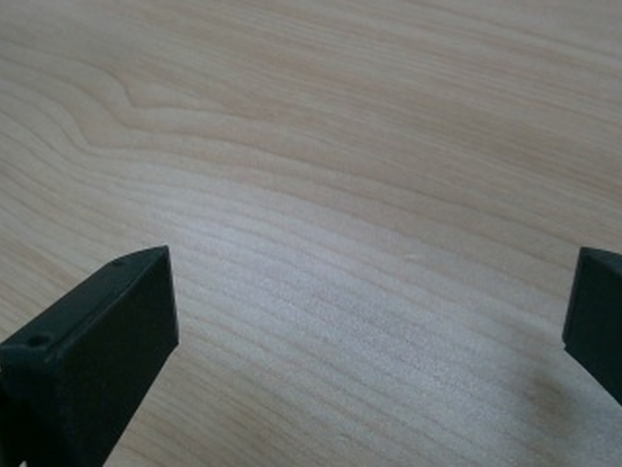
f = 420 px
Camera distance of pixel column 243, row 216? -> Roughly 0.150 m from the viewpoint.
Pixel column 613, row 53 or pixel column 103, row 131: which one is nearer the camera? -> Pixel column 613, row 53 is nearer.
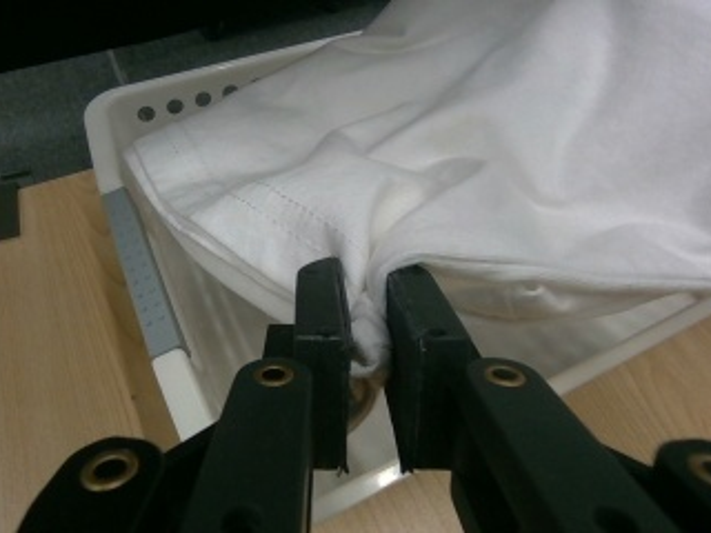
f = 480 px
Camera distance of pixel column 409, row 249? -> Roughly 0.106 m from the viewpoint.
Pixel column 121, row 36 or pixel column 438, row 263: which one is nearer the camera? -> Pixel column 438, row 263 is nearer.
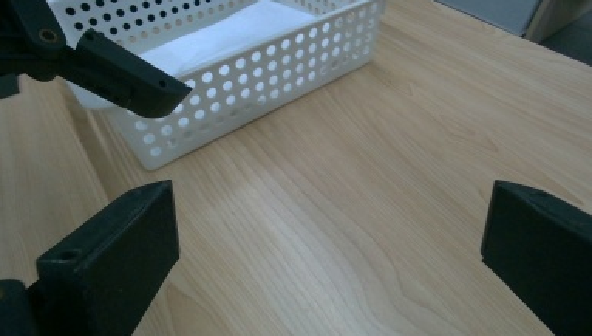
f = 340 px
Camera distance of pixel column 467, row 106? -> Roughly 0.331 m from the viewpoint.
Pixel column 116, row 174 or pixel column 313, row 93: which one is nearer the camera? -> Pixel column 116, row 174 is nearer.
